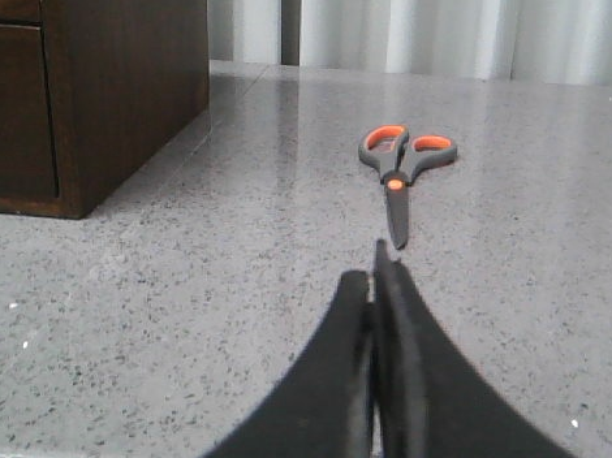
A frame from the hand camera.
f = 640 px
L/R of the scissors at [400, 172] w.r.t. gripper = right
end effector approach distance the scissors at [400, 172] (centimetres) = 32.3
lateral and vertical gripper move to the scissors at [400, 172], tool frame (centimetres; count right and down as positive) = [1.9, 11.1]
